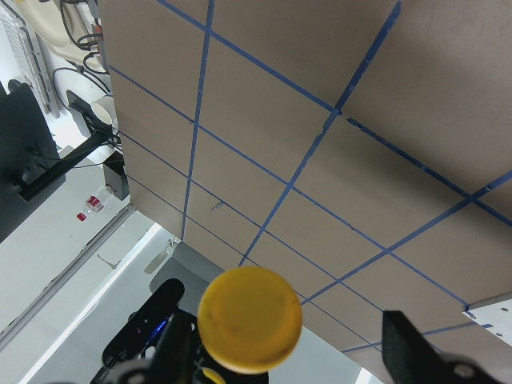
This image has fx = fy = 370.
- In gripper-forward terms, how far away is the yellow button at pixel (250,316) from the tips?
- The yellow button at pixel (250,316) is 5.4 centimeters ahead.
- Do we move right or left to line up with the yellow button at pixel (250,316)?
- Left.
